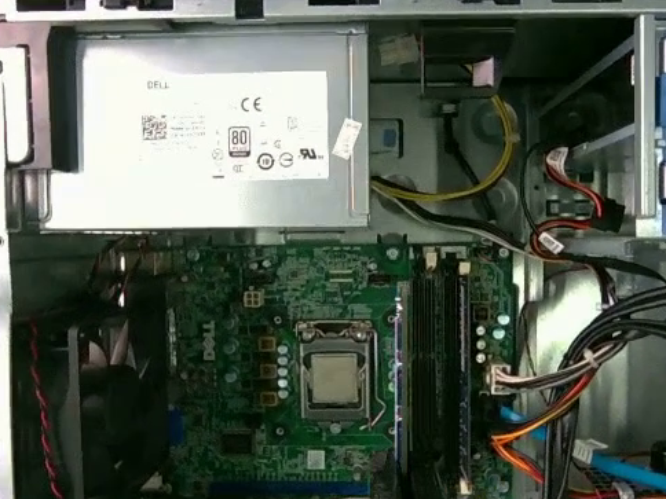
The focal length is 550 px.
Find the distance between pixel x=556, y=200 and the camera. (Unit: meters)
It's roughly 0.35 m from the lens.
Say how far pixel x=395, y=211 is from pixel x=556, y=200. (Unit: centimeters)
roughly 11 cm
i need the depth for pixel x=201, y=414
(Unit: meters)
Estimated at 0.37 m.
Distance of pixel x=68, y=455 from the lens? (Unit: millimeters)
About 226 mm from the camera.
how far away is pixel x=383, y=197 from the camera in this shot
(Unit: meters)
The camera is 0.37 m from pixel x=383, y=197.
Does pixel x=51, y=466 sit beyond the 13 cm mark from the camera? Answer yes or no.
yes
